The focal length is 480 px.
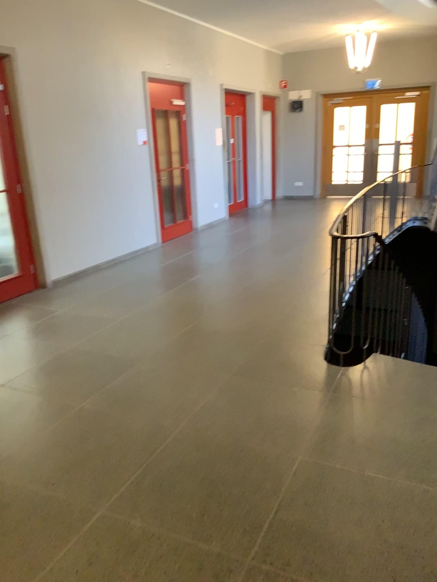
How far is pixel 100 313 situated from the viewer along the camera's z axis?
4.55 meters

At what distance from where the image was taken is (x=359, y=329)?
3301mm

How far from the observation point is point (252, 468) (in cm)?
233

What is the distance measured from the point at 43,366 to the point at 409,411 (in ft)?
8.10

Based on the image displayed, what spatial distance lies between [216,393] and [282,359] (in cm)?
66

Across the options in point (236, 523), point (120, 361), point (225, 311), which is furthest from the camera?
point (225, 311)

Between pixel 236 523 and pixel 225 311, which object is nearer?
pixel 236 523

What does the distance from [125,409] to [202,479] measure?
2.67ft

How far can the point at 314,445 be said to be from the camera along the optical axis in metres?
2.48

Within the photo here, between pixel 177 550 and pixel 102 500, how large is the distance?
1.50ft

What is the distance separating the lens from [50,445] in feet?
8.44

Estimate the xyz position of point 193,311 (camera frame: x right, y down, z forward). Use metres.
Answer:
(-0.22, 0.25, 4.52)

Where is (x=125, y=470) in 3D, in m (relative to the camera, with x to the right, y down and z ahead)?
(-0.45, 0.90, 2.35)

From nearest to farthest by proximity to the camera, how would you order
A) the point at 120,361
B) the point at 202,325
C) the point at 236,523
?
the point at 236,523
the point at 120,361
the point at 202,325

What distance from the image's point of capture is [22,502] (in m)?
2.16

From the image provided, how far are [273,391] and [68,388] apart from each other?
133 centimetres

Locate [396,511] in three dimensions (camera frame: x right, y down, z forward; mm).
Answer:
(745, 948, 2021)

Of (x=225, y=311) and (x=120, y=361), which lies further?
(x=225, y=311)

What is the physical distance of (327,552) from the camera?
6.05 ft

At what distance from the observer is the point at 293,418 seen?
2.73m

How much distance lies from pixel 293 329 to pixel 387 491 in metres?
1.94

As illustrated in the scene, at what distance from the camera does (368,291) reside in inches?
133
